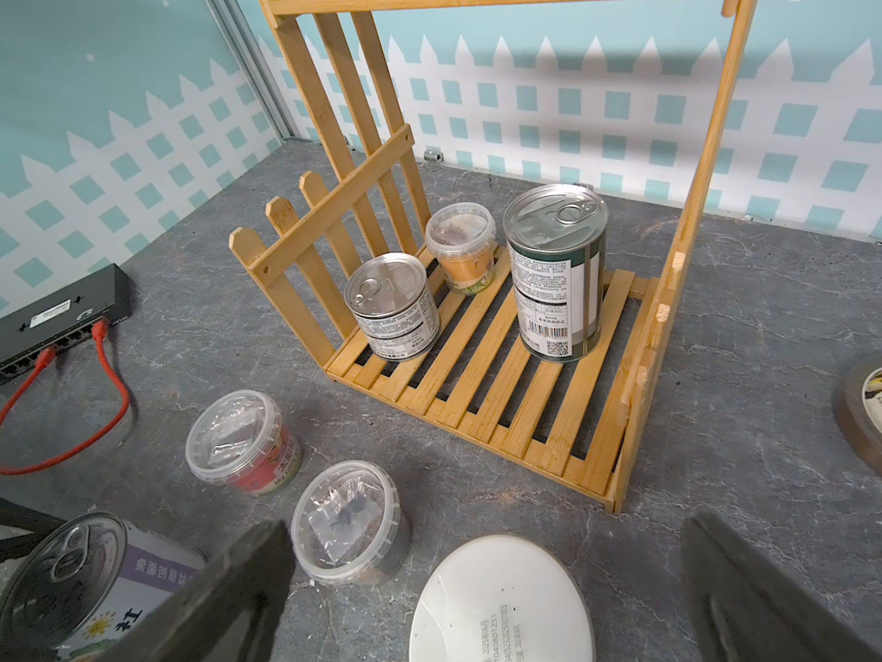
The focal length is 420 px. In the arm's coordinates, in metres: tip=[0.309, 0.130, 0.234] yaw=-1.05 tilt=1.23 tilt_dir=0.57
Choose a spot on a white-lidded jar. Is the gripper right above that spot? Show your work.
White-lidded jar: at (502, 619)
Going straight down, the gripper lands at: (527, 648)
Gap right in the image ≈ -0.012 m
Gap up in the image ≈ 0.010 m
Image right, in the arm's axes = (cos(yaw), sin(yaw)) = (cos(-1.05), sin(-1.05)) = (0.498, -0.867)
Image up, in the arm's axes = (-sin(yaw), cos(yaw)) = (0.867, 0.498)
Move = gap right * image right + gap up * image up = -0.012 * (0.498, -0.867) + 0.010 * (0.867, 0.498) = (0.003, 0.015) m
New position = tip + move = (0.309, 0.130) + (0.003, 0.015) = (0.312, 0.145) m
Length of the move = sqrt(0.003^2 + 0.015^2) = 0.015 m
Lined up (within 0.02 m)? 0.015 < 0.02, so yes
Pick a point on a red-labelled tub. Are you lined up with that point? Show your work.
Red-labelled tub: at (240, 441)
Going straight down, the gripper lands at: (527, 648)
Gap right in the image ≈ -0.221 m
Gap up in the image ≈ 0.130 m
Image right, in the arm's axes = (cos(yaw), sin(yaw)) = (cos(-1.05), sin(-1.05)) = (0.498, -0.867)
Image up, in the arm's axes = (-sin(yaw), cos(yaw)) = (0.867, 0.498)
Move = gap right * image right + gap up * image up = -0.221 * (0.498, -0.867) + 0.130 * (0.867, 0.498) = (0.003, 0.256) m
New position = tip + move = (0.309, 0.130) + (0.003, 0.256) = (0.312, 0.386) m
Length of the move = sqrt(0.003^2 + 0.256^2) = 0.256 m
Lined up (within 0.02 m)? 0.256 >= 0.02, so no
